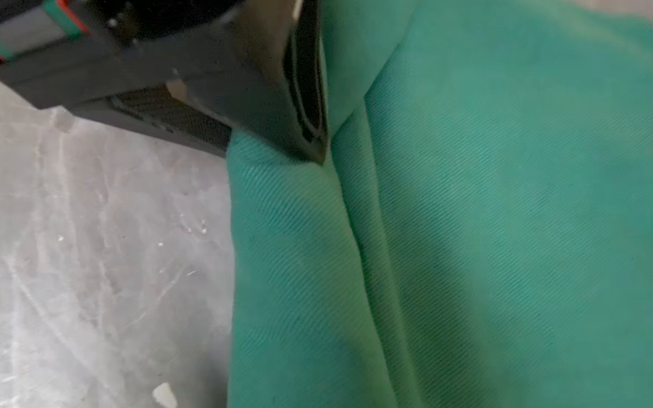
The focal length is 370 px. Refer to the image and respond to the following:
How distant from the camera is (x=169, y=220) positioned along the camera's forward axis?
144 mm

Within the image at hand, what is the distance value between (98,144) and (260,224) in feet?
0.266

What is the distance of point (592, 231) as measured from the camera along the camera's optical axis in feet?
0.642

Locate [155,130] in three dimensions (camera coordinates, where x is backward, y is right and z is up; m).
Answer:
(-0.116, -0.056, 0.022)

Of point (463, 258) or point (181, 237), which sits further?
point (463, 258)

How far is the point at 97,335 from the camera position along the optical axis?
0.123 metres

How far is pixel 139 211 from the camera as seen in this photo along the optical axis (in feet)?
0.459

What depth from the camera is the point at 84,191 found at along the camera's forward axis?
0.436 feet

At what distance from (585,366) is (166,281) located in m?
0.193

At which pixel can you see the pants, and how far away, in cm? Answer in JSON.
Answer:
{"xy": [531, 244], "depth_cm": 18.3}

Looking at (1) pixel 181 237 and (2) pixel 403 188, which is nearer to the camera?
(1) pixel 181 237

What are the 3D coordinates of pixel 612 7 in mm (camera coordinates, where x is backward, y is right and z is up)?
(-293, 186, 121)

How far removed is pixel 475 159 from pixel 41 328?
18.9cm

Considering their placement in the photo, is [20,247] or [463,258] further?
[463,258]

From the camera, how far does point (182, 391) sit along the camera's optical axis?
0.131 metres

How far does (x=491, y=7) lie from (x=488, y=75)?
0.031 metres

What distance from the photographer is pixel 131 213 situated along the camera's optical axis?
0.138 metres

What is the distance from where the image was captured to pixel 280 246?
0.113 m
